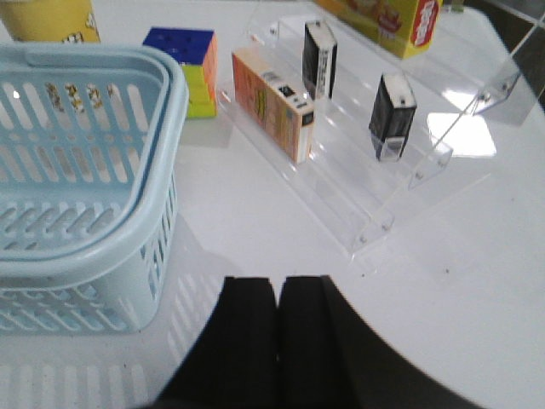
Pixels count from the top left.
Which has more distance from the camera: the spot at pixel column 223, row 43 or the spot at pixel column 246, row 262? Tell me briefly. I'd go with the spot at pixel column 223, row 43.
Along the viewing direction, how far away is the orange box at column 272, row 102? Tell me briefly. 50.6 centimeters, roughly.
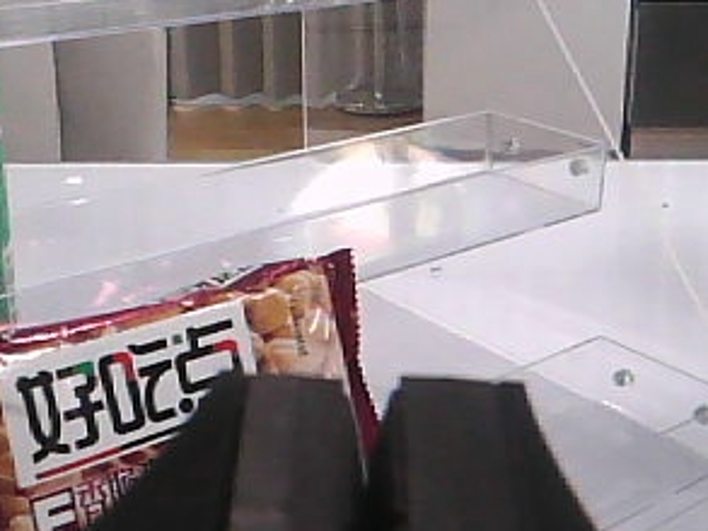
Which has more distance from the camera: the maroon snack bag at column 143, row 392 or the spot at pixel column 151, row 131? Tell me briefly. I'd go with the spot at pixel column 151, row 131.
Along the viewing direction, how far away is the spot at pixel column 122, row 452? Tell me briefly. 35.0 centimeters, roughly.
